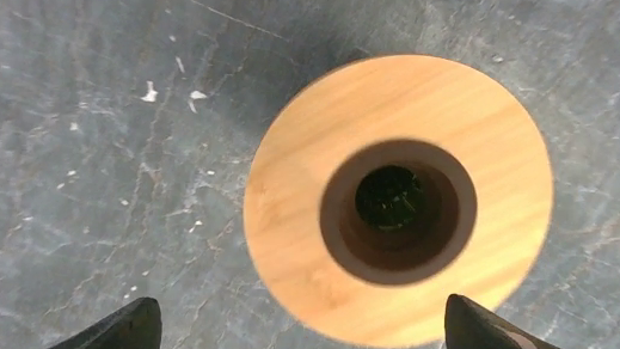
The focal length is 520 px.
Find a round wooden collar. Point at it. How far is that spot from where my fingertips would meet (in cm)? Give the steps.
Where the fingertips would meet: pixel (300, 306), depth ~ 14.9 cm
Round wooden collar: pixel (405, 111), depth ~ 18.5 cm
Ahead = object depth - fingertip depth = 18.5 - 14.9 = 3.6 cm
Right of the fingertips ~ 3.7 cm
Down from the fingertips ~ -6.5 cm
Distance = sqrt(ahead**2 + right**2 + down**2) = sqrt(3.6**2 + 3.7**2 + (-6.5)**2) = 8.3 cm
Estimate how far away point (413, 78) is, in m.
0.180
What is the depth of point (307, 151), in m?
0.190
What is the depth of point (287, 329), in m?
0.332
